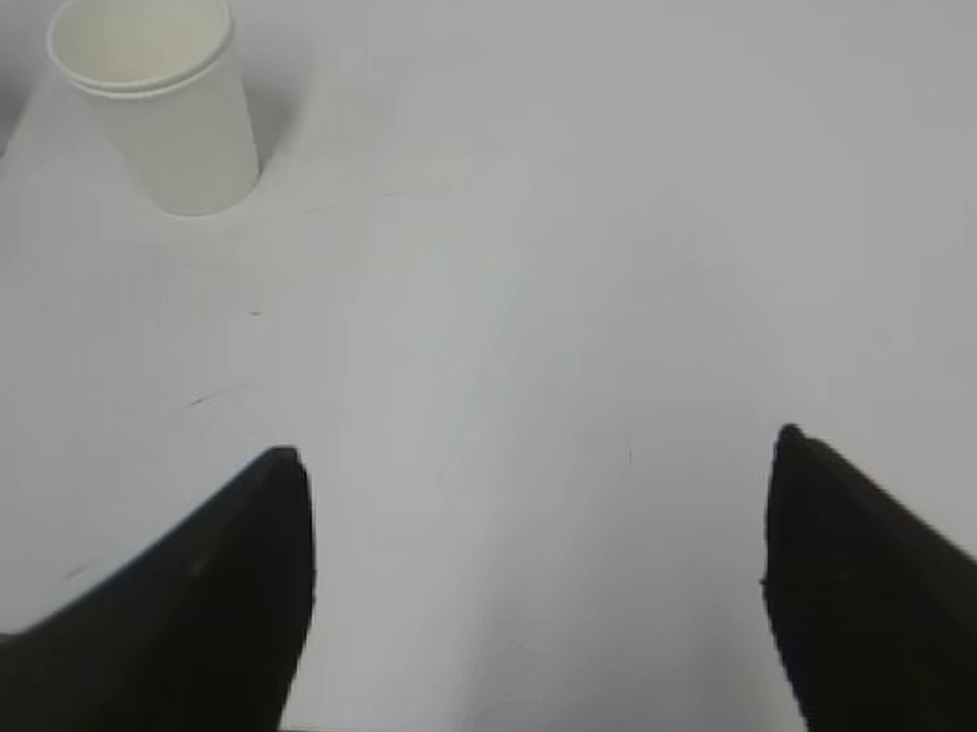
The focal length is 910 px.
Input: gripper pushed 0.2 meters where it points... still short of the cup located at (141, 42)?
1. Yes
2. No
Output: 1.
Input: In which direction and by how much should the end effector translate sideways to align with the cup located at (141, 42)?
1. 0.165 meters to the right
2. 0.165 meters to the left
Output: 2.
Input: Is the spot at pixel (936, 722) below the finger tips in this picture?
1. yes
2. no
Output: 1.
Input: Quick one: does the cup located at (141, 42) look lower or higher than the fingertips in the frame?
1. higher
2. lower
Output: 1.
